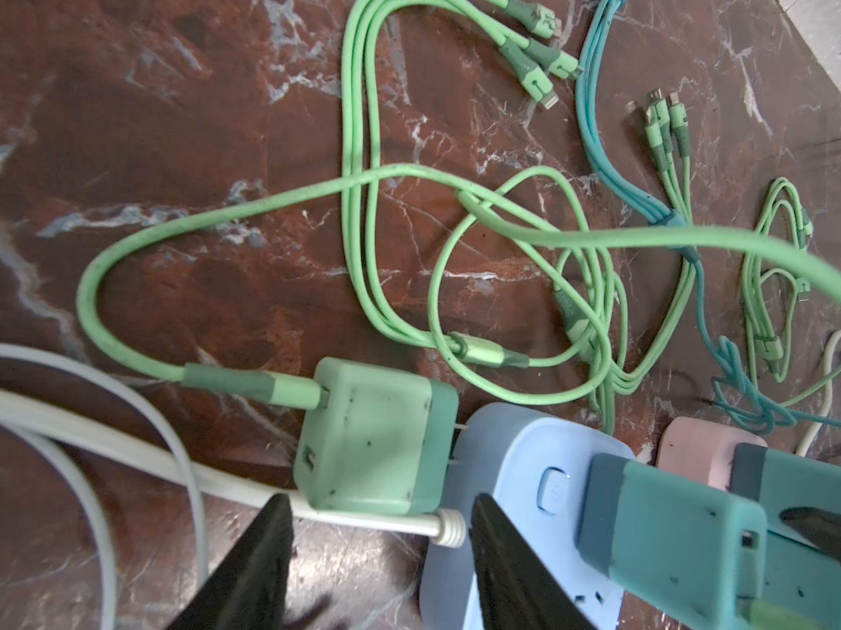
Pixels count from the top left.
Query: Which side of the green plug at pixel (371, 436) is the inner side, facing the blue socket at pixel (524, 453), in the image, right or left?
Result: right
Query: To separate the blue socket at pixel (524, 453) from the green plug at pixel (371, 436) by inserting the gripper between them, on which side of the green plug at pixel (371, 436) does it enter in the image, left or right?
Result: right
